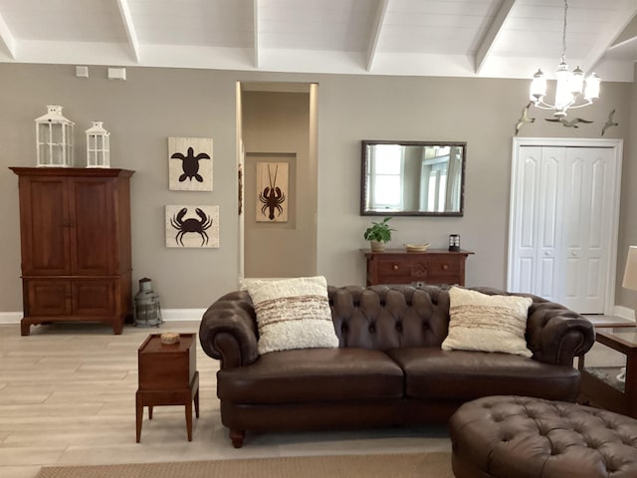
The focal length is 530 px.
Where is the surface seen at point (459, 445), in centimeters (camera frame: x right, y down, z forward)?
(62, 91, 233)

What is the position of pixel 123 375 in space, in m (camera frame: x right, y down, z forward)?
(-1.53, 1.08, 4.17)

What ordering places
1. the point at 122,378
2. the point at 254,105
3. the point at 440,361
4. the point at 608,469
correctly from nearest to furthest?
the point at 608,469 < the point at 440,361 < the point at 122,378 < the point at 254,105

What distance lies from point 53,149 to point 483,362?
4753mm

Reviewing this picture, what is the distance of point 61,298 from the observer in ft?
17.4

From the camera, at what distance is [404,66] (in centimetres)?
586

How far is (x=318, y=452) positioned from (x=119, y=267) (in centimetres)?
325

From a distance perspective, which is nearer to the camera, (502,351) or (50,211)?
(502,351)

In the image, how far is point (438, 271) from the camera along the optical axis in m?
5.62

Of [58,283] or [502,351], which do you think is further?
[58,283]

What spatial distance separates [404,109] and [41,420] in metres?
4.57

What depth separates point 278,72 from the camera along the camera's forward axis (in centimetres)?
576

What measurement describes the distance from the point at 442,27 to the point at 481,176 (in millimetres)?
1690

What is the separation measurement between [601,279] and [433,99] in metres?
2.96

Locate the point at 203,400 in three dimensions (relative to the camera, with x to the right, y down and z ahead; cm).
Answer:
(-79, 112, 366)

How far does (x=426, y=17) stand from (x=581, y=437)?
173 inches

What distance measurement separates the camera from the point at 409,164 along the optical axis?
598 centimetres

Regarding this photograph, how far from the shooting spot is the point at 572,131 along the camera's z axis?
6125 millimetres

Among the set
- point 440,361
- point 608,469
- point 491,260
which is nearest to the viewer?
point 608,469

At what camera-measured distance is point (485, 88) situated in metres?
5.97

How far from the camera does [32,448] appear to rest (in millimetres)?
2965

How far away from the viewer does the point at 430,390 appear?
2.99m
